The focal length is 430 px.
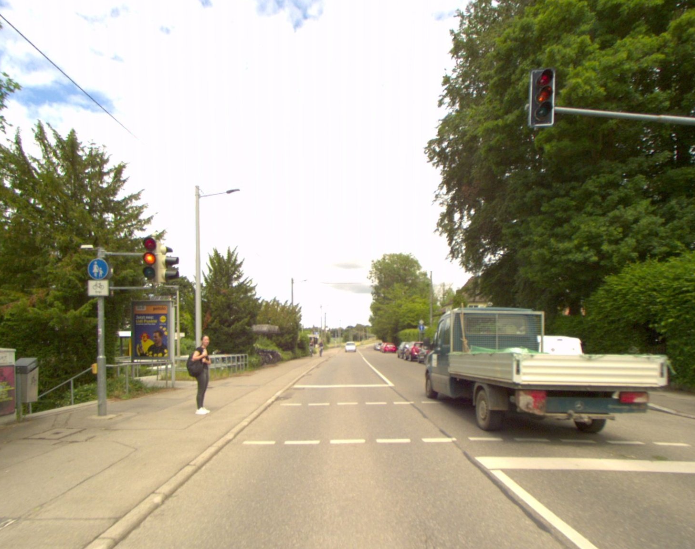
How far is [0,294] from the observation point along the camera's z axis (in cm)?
1097

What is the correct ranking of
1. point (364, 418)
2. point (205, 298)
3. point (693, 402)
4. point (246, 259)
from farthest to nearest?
point (246, 259) > point (205, 298) > point (364, 418) > point (693, 402)

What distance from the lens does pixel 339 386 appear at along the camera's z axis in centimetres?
1539

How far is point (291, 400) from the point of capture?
11975 mm

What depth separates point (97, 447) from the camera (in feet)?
21.2

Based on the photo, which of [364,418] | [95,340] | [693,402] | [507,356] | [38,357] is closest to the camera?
[693,402]

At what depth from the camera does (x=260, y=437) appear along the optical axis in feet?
24.1

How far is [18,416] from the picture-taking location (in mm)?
7532

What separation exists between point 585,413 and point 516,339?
3631mm

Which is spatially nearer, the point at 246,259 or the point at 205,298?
the point at 205,298

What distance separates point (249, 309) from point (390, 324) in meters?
56.8

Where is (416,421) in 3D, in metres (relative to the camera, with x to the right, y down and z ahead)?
(1.39, 2.99, 8.50)

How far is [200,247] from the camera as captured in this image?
2120cm

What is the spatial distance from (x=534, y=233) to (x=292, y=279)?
119 feet

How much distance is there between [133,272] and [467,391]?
31.3ft

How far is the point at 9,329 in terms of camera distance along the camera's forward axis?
35.1 feet

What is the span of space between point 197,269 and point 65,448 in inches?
597

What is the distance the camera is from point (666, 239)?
1534 cm

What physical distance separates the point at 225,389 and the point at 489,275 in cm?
2261

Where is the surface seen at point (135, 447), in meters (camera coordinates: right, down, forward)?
(-3.38, 2.73, 6.43)

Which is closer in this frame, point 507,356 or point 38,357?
point 507,356

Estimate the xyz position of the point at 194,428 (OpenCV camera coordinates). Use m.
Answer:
(-2.99, 2.98, 7.97)
